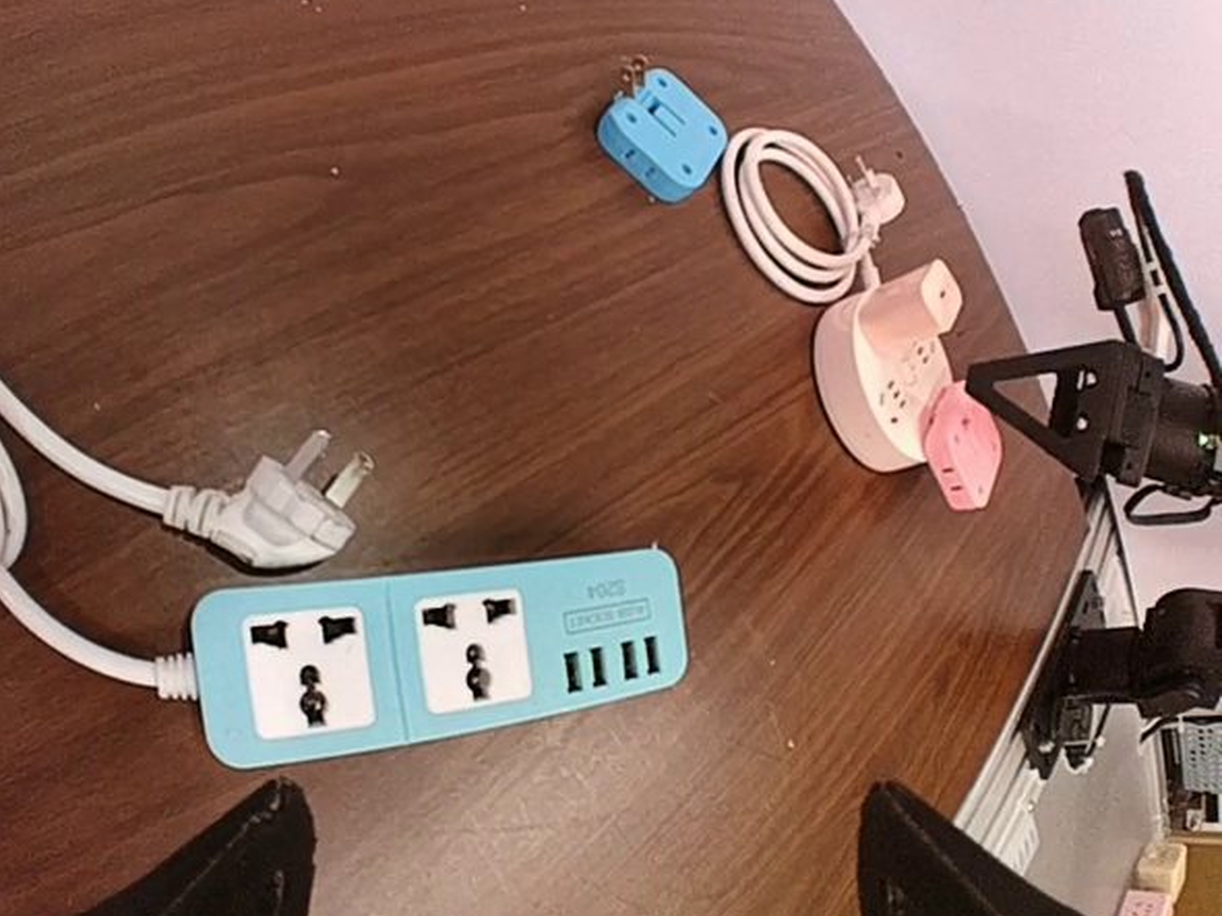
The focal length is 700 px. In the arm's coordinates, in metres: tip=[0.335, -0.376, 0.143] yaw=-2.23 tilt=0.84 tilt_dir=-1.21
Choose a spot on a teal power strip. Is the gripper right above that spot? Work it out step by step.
Teal power strip: pixel (424, 656)
Going straight down, the gripper lands at: (398, 738)
Offset right in the picture ≈ 0.008 m
Offset up in the picture ≈ 0.024 m
Picture right, in the arm's axes = (cos(yaw), sin(yaw)) = (cos(-2.23), sin(-2.23)) = (-0.612, -0.790)
Picture up, in the arm's axes = (-sin(yaw), cos(yaw)) = (0.790, -0.612)
Move = offset right × picture right + offset up × picture up = 0.008 × (-0.612, -0.790) + 0.024 × (0.790, -0.612) = (0.014, -0.021) m
New position = tip + move = (0.335, -0.376) + (0.014, -0.021) = (0.349, -0.397) m
Length of the move = √(0.014² + (-0.021)²) = 0.025 m
Lined up (within 0.02 m)? 0.025 ≥ 0.02, so no
